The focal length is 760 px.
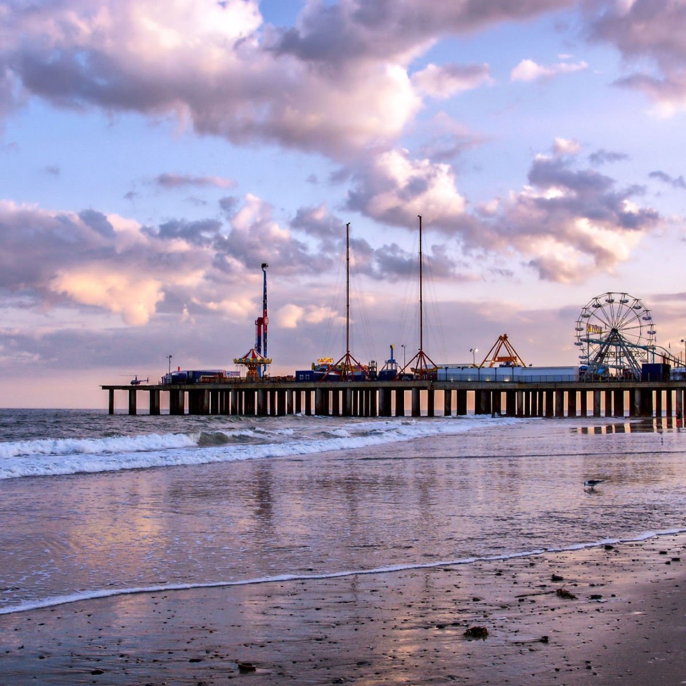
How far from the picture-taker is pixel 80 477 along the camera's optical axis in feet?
65.7

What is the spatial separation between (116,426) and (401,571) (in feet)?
154

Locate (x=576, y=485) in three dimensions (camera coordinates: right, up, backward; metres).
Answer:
(5.22, -3.19, -17.00)

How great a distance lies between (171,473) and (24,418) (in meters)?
63.3

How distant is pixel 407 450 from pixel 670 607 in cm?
2470

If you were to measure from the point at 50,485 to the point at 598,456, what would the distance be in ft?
57.8

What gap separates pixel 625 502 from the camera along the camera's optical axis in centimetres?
1426

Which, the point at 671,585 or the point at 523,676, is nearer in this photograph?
the point at 523,676

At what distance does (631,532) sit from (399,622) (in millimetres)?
5946

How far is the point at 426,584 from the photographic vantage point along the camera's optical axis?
25.5 feet

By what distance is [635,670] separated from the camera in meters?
5.00

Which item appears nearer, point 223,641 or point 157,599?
point 223,641

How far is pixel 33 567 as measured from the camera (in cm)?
869

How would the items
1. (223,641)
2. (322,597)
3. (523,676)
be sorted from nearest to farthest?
(523,676)
(223,641)
(322,597)

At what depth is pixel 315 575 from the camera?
822 cm

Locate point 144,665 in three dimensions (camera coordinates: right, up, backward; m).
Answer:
(-1.39, -2.25, -5.30)

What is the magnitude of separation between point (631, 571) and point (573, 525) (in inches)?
136

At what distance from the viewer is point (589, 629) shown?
19.6 feet

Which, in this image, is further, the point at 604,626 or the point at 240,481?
the point at 240,481

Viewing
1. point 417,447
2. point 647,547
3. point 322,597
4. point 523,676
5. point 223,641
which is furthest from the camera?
point 417,447

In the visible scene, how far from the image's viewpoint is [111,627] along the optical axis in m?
6.34

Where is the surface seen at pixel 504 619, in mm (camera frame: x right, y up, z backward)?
(1341, -2300, -6312)

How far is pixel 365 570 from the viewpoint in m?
8.50
